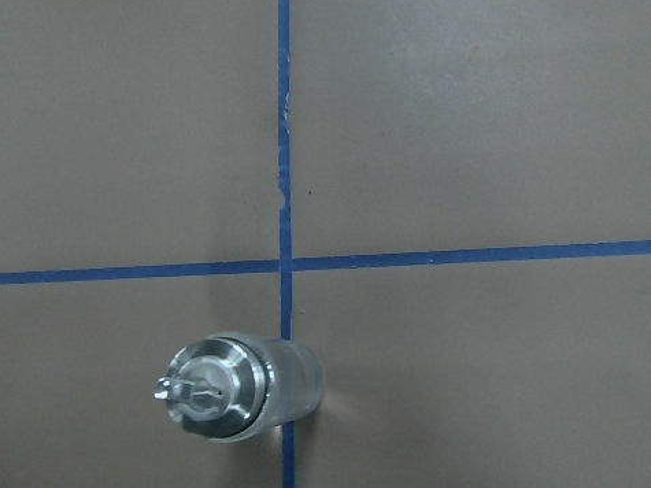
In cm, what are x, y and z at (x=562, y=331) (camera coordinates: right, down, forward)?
(17.3, 6.3, 46.0)

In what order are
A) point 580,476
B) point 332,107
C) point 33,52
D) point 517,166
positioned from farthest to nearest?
point 33,52
point 332,107
point 517,166
point 580,476

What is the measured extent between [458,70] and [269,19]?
0.165m

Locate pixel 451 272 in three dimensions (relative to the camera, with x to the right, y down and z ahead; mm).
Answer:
(95, 21, 479)

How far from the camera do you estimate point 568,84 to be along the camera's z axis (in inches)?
19.13

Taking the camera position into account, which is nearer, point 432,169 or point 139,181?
point 432,169

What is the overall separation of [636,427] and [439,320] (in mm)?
154

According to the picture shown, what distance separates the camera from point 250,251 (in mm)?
508

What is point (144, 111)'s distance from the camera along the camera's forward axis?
542mm

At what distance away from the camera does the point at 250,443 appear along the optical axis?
485 mm

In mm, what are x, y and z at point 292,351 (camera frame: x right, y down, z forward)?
(-22, 73, 431)

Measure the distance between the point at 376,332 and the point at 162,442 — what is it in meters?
0.188

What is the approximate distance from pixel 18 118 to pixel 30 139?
2.4cm

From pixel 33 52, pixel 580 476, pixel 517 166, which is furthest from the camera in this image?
pixel 33 52

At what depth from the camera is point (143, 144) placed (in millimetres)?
538

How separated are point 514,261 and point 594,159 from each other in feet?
0.318

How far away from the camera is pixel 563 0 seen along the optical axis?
49.6 centimetres

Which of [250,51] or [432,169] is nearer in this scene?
[432,169]

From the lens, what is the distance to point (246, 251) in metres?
0.509

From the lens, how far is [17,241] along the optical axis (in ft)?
1.783

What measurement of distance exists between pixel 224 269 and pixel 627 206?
310 mm

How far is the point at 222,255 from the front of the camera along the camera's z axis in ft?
1.677
